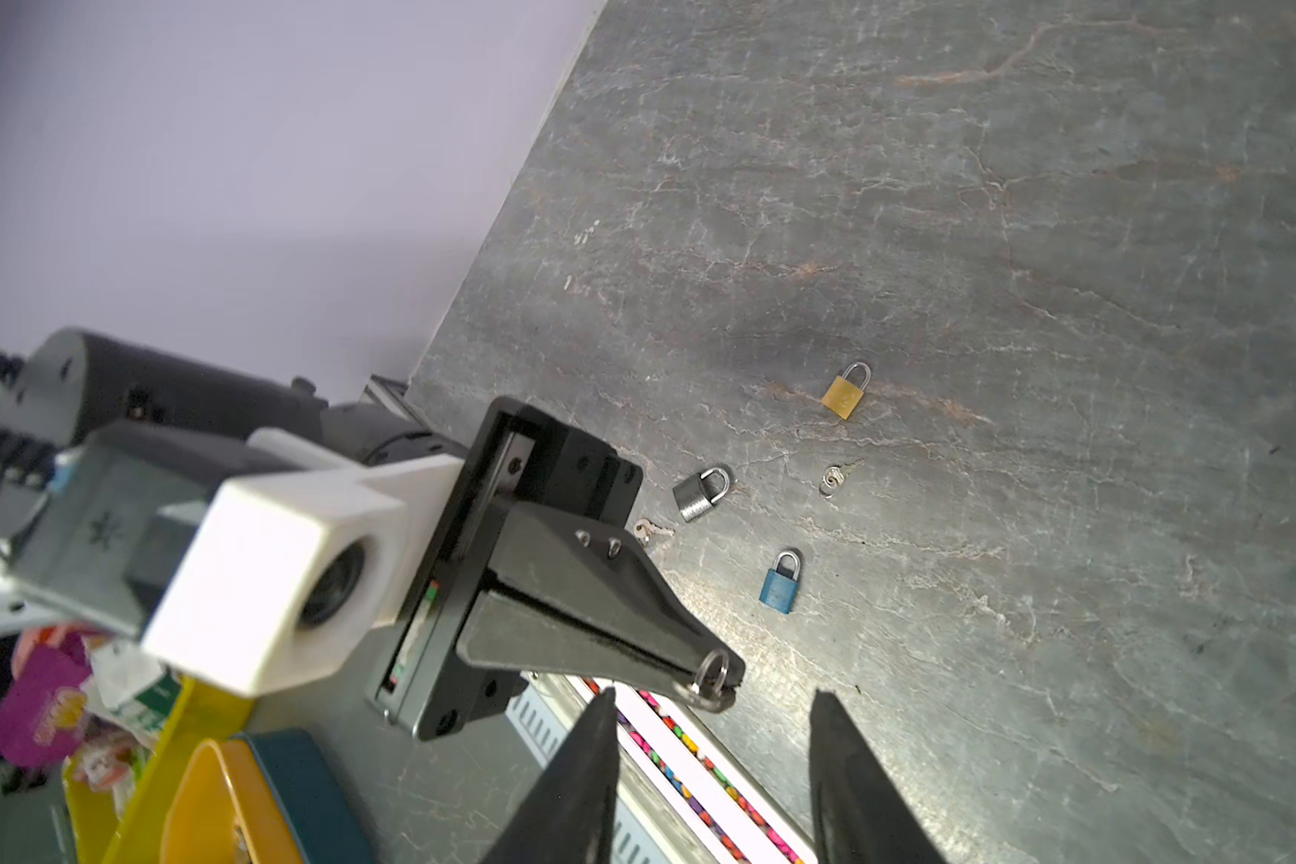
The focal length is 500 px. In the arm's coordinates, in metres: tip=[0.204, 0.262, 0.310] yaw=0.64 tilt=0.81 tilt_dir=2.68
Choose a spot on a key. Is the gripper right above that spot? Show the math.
Key: at (710, 685)
Where the gripper would land: (889, 606)
Offset right in the image ≈ -0.022 m
Offset up in the image ≈ -0.005 m
Image right, in the arm's axes = (cos(yaw), sin(yaw)) = (cos(0.64), sin(0.64)) = (0.802, 0.597)
Image up, in the arm's axes = (-sin(yaw), cos(yaw)) = (-0.597, 0.802)
Move = offset right × image right + offset up × image up = -0.022 × (0.802, 0.597) + (-0.005) × (-0.597, 0.802) = (-0.015, -0.017) m
New position = tip + move = (0.204, 0.262) + (-0.015, -0.017) = (0.189, 0.245) m
Distance to move = √((-0.015)² + (-0.017)²) = 0.023 m
Lined up (within 0.02 m)? 0.023 ≥ 0.02, so no
